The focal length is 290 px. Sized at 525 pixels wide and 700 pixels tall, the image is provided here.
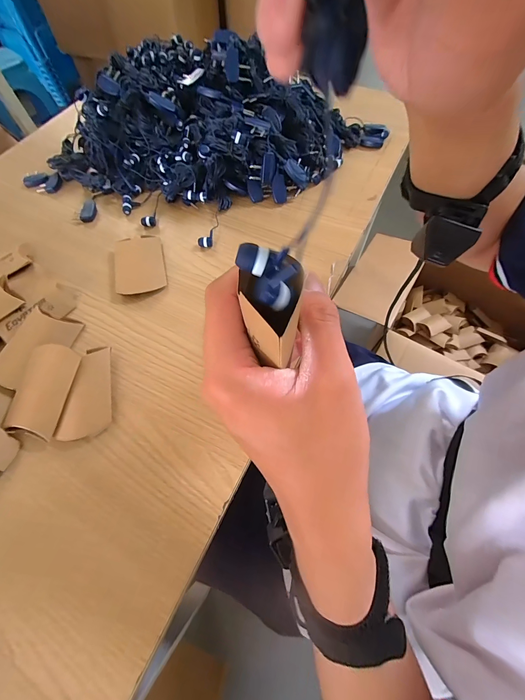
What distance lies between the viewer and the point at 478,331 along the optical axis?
83.8 centimetres

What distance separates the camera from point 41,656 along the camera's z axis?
210 mm

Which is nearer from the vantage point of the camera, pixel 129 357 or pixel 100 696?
pixel 100 696

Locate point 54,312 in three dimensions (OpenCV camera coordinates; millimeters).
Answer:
(-233, -42, 320)

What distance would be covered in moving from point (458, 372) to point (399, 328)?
224 mm

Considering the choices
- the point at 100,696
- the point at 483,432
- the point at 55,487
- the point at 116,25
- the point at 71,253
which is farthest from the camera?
the point at 116,25

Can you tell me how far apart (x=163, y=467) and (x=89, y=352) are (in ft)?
0.459

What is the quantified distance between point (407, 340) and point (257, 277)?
671 millimetres

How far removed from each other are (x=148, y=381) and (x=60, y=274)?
0.195 m

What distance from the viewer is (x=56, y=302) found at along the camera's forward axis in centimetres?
32.6

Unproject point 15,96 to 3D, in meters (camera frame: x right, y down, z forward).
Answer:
(-1.068, -1.094, 1.207)

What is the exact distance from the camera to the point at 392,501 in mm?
333

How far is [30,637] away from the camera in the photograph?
21.4 cm

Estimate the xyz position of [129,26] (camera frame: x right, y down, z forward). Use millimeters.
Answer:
(-545, -1325, 1149)

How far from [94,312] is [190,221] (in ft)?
0.577

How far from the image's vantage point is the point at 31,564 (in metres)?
0.231

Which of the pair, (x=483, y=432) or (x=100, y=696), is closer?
(x=100, y=696)

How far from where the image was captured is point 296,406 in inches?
5.11

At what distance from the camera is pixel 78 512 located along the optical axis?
9.70 inches

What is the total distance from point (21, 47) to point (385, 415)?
2.711m

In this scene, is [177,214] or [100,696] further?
[177,214]

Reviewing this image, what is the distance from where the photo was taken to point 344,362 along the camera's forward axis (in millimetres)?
137

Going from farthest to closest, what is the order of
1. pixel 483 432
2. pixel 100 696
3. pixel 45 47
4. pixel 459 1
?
pixel 45 47 → pixel 483 432 → pixel 100 696 → pixel 459 1
